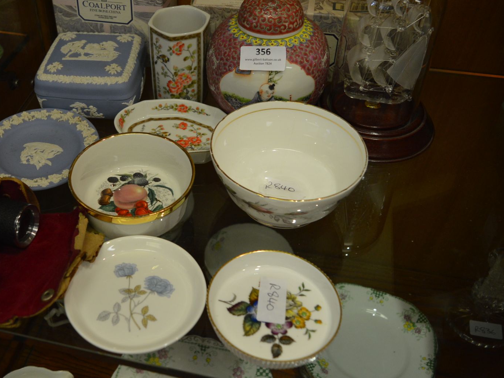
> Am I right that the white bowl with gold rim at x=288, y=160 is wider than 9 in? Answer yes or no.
No
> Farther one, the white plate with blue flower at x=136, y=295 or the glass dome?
The glass dome
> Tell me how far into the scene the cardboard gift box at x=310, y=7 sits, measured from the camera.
28.4 in
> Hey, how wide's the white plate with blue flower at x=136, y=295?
4.3 in
